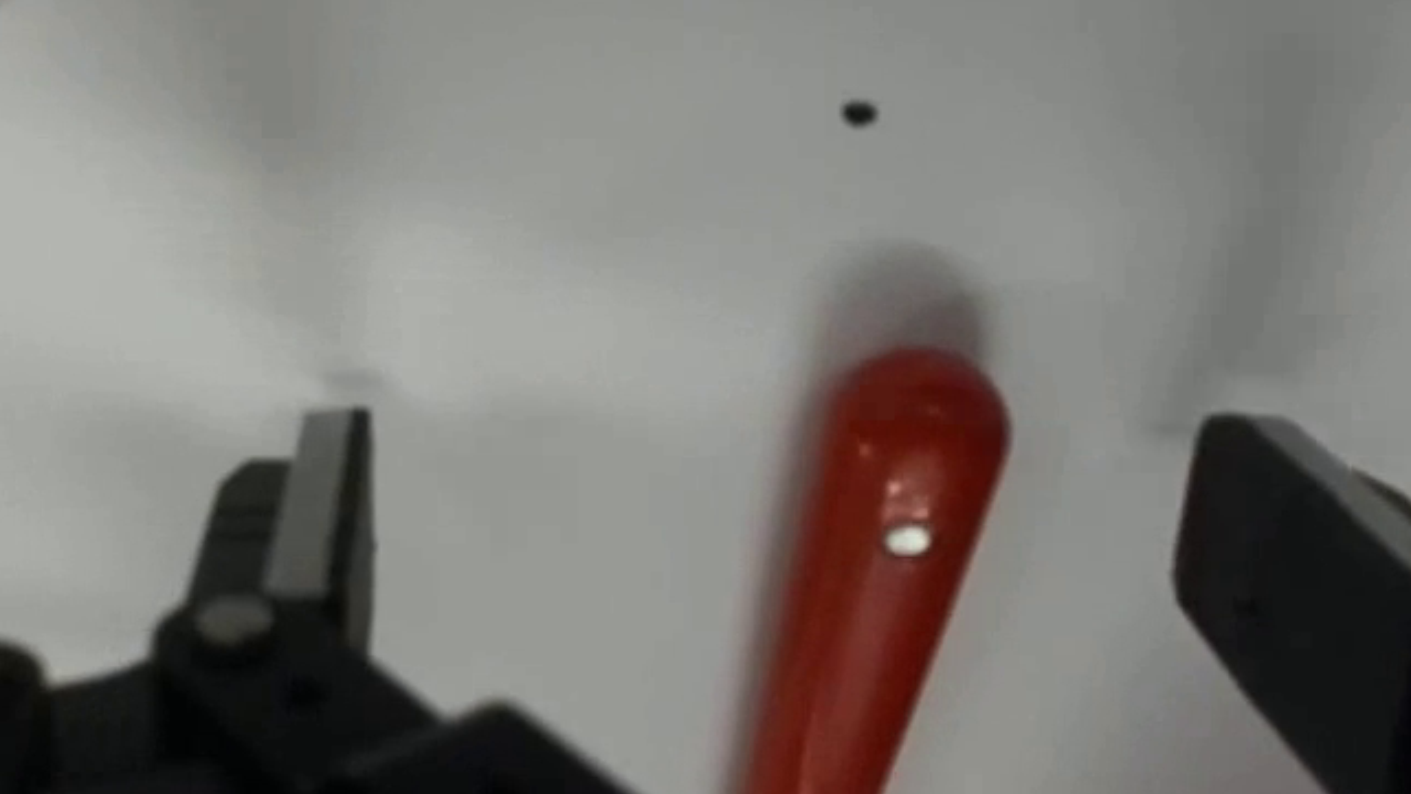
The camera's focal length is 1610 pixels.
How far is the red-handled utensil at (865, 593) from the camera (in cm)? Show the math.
True size ~ 1.7 cm
Edge pixels: (783, 575), (950, 612)
Apparent size = sqrt((950 - 783)**2 + (612 - 575)**2) = 171 px
Depth = focal length * true size / apparent size = 1610 * 1.7 / 171 = 16.0 cm
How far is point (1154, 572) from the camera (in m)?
0.175
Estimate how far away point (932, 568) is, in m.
0.156
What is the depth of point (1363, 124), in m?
0.146
